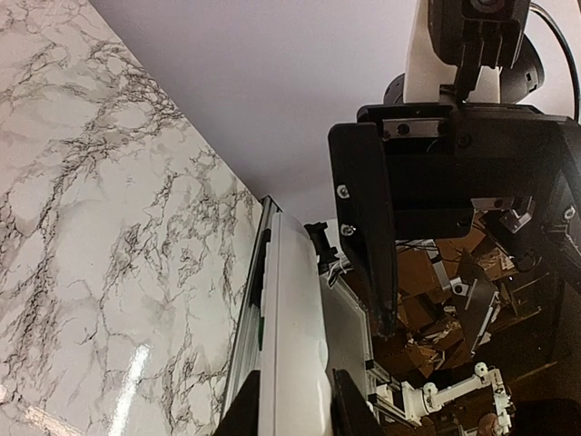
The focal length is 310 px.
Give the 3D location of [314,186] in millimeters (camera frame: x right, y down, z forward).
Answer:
(44, -90, 731)

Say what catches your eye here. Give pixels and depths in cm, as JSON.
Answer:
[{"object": "remote control", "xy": [295, 344], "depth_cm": 8.0}]

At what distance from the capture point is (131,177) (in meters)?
0.393

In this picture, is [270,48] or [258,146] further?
[258,146]

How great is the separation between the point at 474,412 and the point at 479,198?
4.045 m

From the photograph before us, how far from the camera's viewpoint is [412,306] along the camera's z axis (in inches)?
108.62

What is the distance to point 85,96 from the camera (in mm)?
358

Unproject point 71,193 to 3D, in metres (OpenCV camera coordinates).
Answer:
(-0.267, -0.037, 0.295)

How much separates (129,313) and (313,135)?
0.511 metres

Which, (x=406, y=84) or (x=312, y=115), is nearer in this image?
(x=406, y=84)

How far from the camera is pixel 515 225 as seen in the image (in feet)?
2.251

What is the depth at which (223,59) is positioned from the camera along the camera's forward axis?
552 mm

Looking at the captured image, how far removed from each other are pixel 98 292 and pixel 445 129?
34.5 cm

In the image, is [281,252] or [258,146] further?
[258,146]

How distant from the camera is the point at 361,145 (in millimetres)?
113

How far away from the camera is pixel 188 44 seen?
52.9cm

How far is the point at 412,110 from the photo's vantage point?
0.130 m

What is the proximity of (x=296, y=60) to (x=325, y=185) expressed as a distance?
30.1 cm
